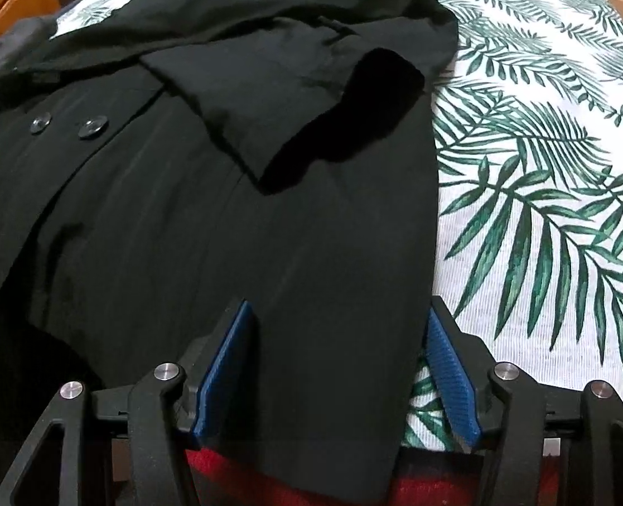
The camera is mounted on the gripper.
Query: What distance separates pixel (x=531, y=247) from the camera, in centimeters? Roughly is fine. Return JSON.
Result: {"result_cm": 12}
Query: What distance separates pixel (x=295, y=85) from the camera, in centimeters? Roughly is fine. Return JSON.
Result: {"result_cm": 15}
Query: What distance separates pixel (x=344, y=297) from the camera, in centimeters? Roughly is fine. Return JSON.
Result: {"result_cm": 11}
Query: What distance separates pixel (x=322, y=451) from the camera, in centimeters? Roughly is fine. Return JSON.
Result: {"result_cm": 9}
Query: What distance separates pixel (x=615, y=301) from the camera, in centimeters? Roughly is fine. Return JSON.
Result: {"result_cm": 10}
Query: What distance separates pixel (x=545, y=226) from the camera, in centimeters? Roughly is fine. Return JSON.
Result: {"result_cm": 12}
